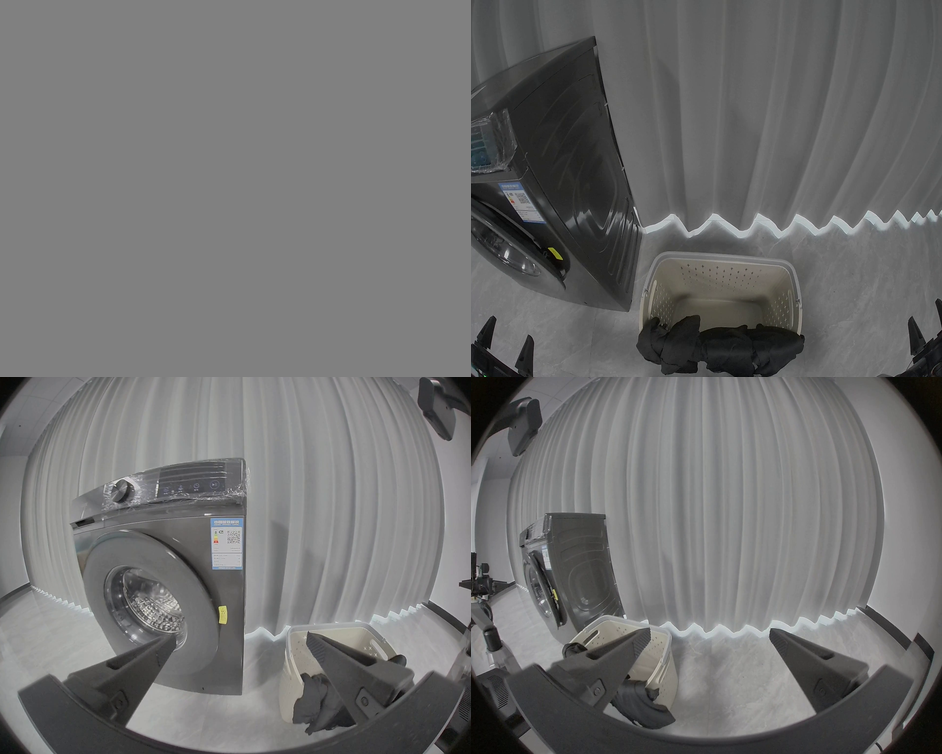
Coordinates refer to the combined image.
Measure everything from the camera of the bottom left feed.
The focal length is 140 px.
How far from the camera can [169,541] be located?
296mm

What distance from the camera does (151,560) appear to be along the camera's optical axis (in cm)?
28.4

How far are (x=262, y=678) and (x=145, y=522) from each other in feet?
2.632

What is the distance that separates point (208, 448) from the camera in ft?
1.923

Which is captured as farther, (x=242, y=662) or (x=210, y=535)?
(x=242, y=662)

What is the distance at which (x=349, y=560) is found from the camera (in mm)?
676

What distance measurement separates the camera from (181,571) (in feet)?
0.895

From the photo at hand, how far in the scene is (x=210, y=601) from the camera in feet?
0.981

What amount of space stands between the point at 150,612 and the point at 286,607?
739 mm

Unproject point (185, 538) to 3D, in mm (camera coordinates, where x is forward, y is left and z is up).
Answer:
(291, 109, 59)

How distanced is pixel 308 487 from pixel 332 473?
0.484ft

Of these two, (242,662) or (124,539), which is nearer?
(124,539)

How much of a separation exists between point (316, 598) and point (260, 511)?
0.598m

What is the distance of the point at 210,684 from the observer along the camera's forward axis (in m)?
0.449

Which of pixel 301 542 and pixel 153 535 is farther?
pixel 301 542

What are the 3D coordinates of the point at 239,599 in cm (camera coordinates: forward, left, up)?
(32.9, -1.0, -8.0)

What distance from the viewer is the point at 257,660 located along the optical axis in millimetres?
683
